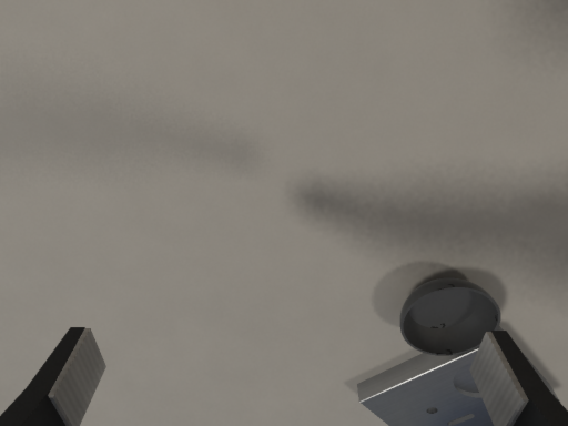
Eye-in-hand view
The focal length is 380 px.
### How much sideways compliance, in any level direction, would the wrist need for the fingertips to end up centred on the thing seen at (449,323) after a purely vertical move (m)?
0.119

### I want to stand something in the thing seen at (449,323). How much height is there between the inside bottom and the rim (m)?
0.015

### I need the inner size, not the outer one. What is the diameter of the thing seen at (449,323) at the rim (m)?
0.053

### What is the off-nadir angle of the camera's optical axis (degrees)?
31

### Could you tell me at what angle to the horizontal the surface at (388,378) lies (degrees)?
90

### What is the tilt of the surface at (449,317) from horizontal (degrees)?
0

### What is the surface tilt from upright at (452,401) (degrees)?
90

